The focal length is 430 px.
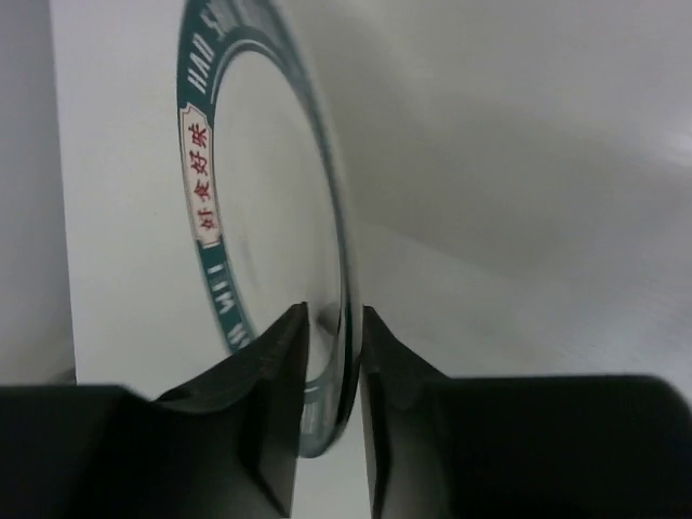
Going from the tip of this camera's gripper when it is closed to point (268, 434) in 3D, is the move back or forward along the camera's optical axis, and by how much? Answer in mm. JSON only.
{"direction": "back", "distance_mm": 63}

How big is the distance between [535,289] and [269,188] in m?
0.11

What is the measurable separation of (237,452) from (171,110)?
212 mm

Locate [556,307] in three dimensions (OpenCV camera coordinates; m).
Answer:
(0.073, 0.017, 0.150)

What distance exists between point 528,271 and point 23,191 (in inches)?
17.84

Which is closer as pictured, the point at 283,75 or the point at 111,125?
the point at 283,75

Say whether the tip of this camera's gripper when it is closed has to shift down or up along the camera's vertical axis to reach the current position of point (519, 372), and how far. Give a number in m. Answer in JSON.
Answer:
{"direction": "down", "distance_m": 0.025}

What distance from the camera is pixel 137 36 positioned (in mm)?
223

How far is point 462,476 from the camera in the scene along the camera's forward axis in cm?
3.2

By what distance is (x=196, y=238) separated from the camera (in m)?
0.22

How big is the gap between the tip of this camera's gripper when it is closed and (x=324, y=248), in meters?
0.03

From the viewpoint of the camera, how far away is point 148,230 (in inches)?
10.67

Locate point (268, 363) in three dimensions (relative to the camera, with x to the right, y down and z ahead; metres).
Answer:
(-0.017, 0.022, 0.091)

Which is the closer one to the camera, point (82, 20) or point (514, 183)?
point (514, 183)

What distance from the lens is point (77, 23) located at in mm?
249

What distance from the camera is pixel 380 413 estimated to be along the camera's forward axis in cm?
6.8

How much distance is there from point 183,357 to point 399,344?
0.23m

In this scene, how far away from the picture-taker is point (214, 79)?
176 millimetres

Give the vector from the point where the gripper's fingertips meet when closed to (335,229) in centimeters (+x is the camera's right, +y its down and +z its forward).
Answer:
(0.1, -3.0, 1.4)

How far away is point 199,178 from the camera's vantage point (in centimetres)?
20.3

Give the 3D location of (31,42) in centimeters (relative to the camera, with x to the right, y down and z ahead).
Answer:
(-26.3, -17.9, 34.7)

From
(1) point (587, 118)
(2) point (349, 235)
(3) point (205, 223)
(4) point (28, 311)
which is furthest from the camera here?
(4) point (28, 311)

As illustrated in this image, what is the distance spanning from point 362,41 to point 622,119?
91mm

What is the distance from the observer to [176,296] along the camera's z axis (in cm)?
27.5

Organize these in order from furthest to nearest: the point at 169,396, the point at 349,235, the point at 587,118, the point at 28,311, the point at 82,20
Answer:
the point at 28,311
the point at 82,20
the point at 349,235
the point at 587,118
the point at 169,396

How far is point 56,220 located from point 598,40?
1.604 ft

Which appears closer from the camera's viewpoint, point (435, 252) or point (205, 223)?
point (435, 252)
